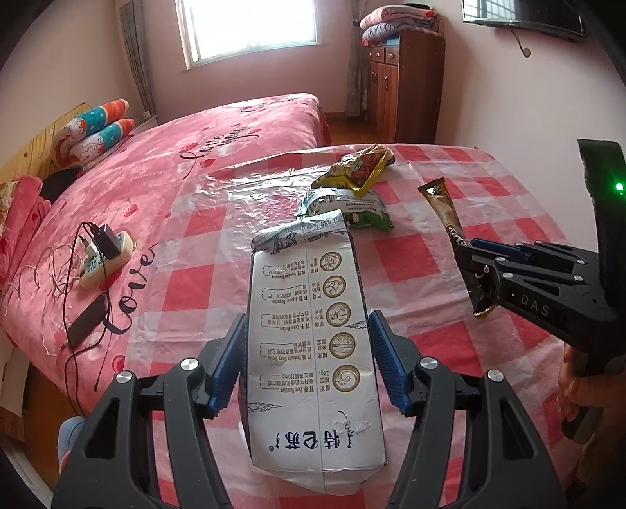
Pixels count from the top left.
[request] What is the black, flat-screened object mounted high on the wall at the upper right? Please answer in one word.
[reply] Television
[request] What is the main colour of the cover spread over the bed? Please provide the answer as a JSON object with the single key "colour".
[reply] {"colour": "pink"}
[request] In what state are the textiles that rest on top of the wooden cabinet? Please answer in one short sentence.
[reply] The textiles are folded and stacked.
[request] Find the depth of pixel (176, 176). [mm]
[reply] Approx. 622 mm
[request] How far does the camera sit from the stick pack at pixel (446, 215)? [mm]
[reply] Approx. 195 mm
[request] Which is farther out, pixel (463, 195) or the brown wooden cabinet at pixel (403, 84)?
[reply] The brown wooden cabinet at pixel (403, 84)
[request] How far back from the lens is the pink bed at pixel (196, 153)? [mm]
[reply] Approx. 716 mm
